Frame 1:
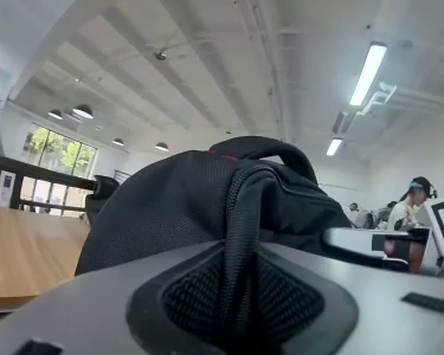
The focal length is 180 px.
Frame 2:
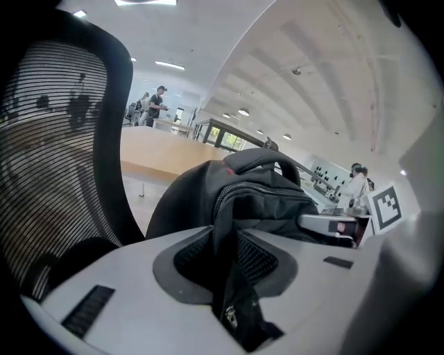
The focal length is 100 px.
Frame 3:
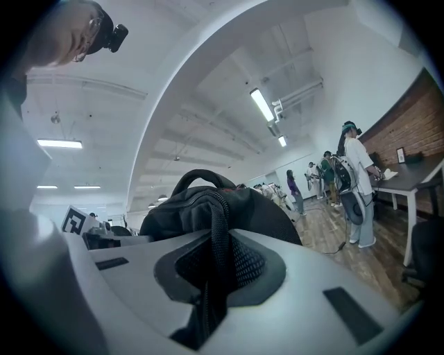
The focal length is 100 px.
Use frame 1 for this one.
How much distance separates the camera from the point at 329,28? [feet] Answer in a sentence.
The photo places the point at 329,28 at a depth of 5.3ft.
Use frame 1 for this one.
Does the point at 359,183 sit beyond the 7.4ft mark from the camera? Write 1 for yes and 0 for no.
1
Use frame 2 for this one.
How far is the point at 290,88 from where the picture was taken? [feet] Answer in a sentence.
Along the camera's viewing axis, the point at 290,88 is 9.5ft out.
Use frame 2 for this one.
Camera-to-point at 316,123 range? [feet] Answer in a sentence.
In camera coordinates, the point at 316,123 has a depth of 13.8ft.
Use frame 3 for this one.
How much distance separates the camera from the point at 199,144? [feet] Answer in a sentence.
The distance between the camera and the point at 199,144 comes out to 13.4ft.
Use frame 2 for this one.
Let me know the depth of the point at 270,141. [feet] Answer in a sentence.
The range from the camera to the point at 270,141 is 3.6ft.
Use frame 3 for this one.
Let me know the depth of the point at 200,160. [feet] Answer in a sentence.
The point at 200,160 is at a depth of 18.4ft.
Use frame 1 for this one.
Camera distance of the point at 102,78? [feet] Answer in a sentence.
The estimated depth of the point at 102,78 from the camera is 14.2ft.
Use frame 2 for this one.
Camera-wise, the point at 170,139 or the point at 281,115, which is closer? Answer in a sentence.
Of the two, the point at 170,139 and the point at 281,115, the one nearest the camera is the point at 170,139.
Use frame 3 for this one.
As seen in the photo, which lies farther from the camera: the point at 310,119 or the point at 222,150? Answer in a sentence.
Between the point at 310,119 and the point at 222,150, the greater distance from the camera belongs to the point at 222,150.
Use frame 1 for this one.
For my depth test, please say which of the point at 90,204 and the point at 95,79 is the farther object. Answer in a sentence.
Between the point at 90,204 and the point at 95,79, the greater distance from the camera belongs to the point at 95,79.
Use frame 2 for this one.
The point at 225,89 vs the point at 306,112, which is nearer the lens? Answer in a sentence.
Between the point at 225,89 and the point at 306,112, the one more in the foreground is the point at 306,112.
